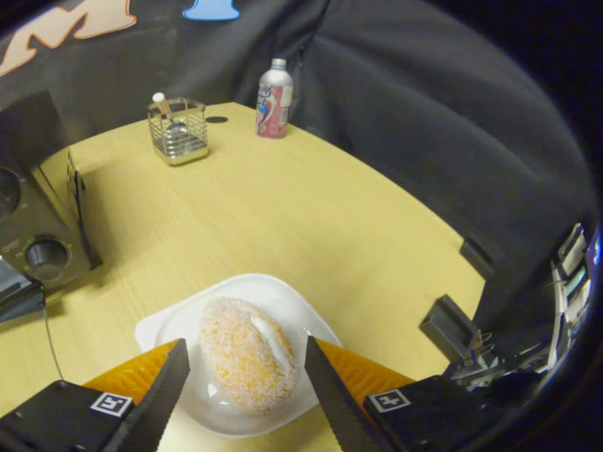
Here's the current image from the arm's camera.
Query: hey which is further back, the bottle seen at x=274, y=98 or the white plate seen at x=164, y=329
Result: The bottle
